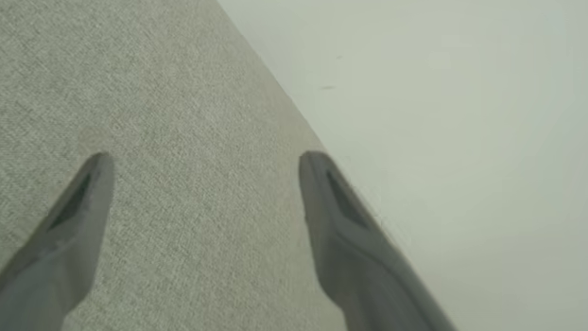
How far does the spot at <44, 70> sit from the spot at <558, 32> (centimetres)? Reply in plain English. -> The distance separating the spot at <558, 32> and the spot at <44, 70> is roughly 65.6 centimetres.
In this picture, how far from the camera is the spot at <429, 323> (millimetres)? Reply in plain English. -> From the lens, the spot at <429, 323> is about 71 millimetres away.
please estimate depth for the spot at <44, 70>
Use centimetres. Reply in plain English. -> Along the camera's viewing axis, the spot at <44, 70> is 17.9 centimetres out.
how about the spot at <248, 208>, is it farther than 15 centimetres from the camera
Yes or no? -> Yes.
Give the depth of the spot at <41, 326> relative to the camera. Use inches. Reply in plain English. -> In camera coordinates, the spot at <41, 326> has a depth of 2.6 inches.
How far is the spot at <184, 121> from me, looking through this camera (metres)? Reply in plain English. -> From the lens, the spot at <184, 121> is about 0.260 metres away.
